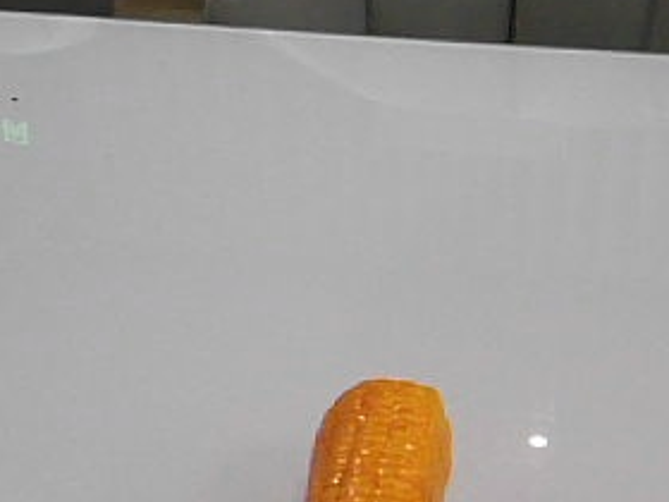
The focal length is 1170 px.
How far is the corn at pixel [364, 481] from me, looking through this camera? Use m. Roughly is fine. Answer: Around 0.34 metres
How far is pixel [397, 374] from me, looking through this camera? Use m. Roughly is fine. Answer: Around 0.47 metres
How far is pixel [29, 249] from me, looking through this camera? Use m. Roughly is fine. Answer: Around 0.57 metres
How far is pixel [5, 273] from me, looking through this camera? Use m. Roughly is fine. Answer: Around 0.55 metres
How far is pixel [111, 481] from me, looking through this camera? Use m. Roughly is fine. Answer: Around 0.41 metres
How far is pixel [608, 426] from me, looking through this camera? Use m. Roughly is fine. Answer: Around 0.44 metres
